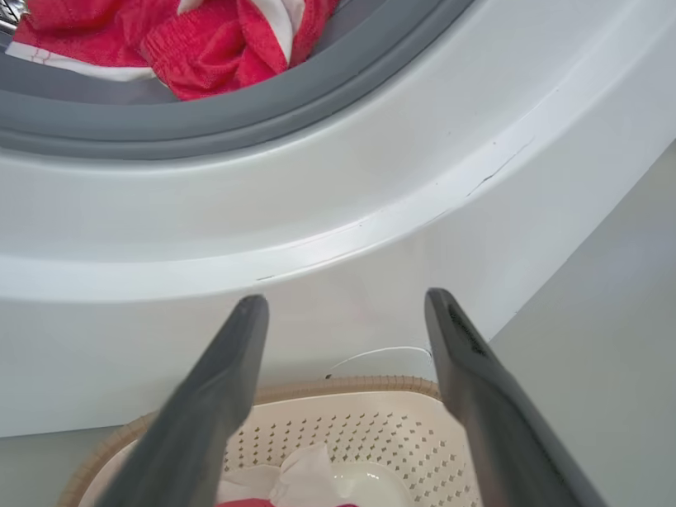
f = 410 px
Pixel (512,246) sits 250 mm from the camera.
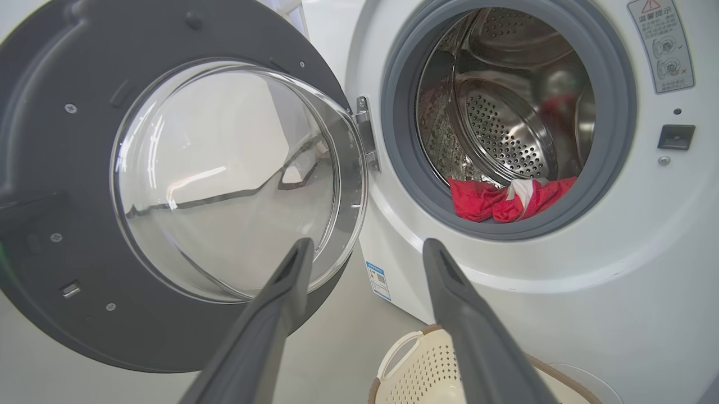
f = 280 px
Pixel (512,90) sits 555 mm from the camera.
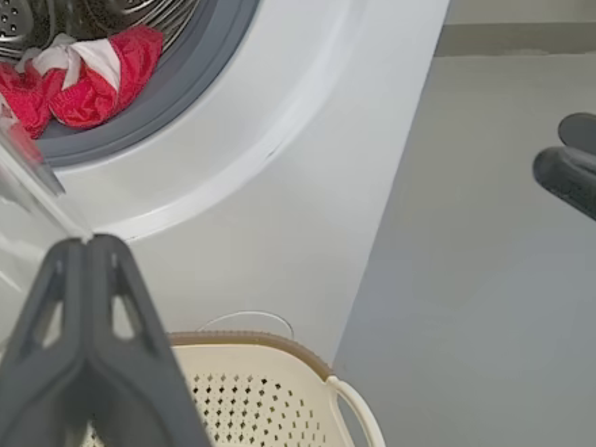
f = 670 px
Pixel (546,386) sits 794 mm from the camera.
